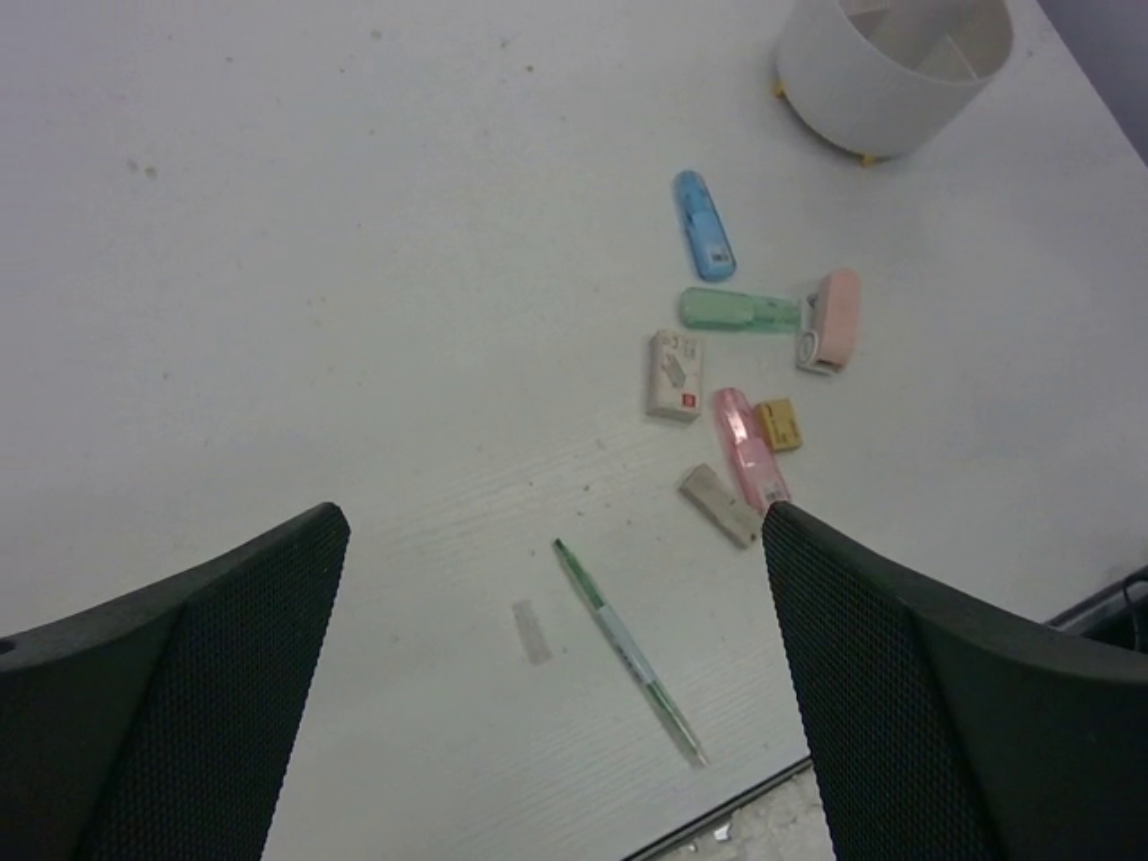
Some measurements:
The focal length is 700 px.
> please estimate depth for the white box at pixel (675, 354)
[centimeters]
43.6cm.
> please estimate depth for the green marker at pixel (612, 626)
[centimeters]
38.5cm.
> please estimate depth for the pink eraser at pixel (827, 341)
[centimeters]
44.9cm.
